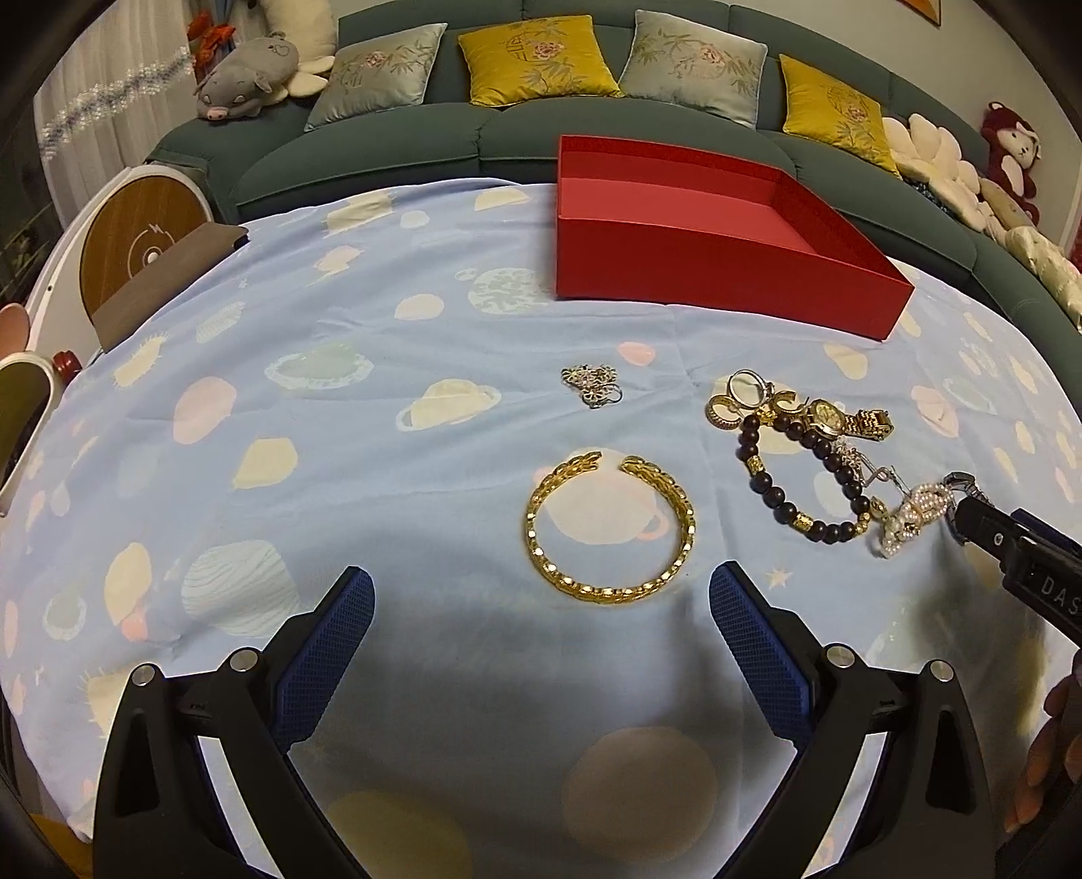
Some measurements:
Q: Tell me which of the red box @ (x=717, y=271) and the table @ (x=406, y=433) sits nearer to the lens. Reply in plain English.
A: Comparing the red box @ (x=717, y=271) and the table @ (x=406, y=433), the smaller distance from the camera belongs to the table.
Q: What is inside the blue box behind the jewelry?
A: The box is red, not blue, and it looks empty.
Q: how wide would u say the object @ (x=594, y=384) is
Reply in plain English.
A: The physical width of the object @ (x=594, y=384) comes out to 0.9in.
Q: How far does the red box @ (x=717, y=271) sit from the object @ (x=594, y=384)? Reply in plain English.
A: A string stretched from the object @ (x=594, y=384) to the red box @ (x=717, y=271) would measure 3.9in.
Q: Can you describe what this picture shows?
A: A gripper is held over a patterned cloth with assorted jewelry and an open box on it, with a cushioned sofa in the background.
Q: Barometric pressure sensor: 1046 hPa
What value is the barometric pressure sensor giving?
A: The barometric pressure sensor reads 1046 hPa.
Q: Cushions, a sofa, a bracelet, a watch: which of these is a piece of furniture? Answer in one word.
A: Sofa
